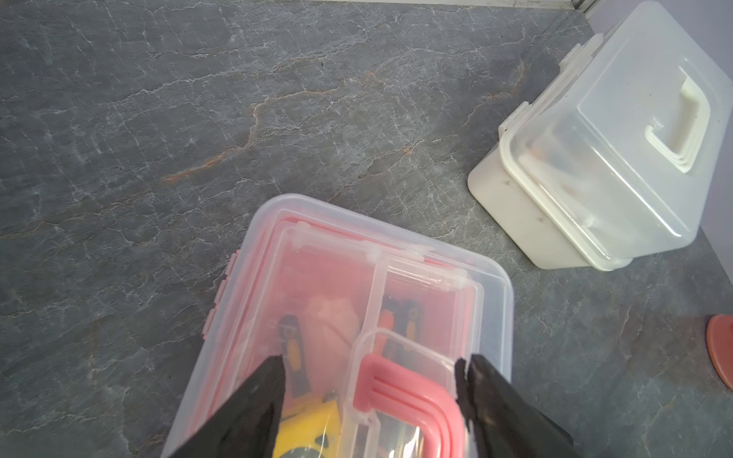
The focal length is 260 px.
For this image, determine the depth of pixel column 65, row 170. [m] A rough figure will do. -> Around 0.21 m
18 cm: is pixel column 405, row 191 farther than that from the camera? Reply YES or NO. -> YES
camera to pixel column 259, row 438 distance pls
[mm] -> Around 78 mm
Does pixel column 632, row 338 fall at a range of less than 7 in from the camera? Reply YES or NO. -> NO
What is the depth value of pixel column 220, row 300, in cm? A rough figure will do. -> Around 21 cm
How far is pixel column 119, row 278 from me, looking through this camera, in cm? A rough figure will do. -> Around 20 cm
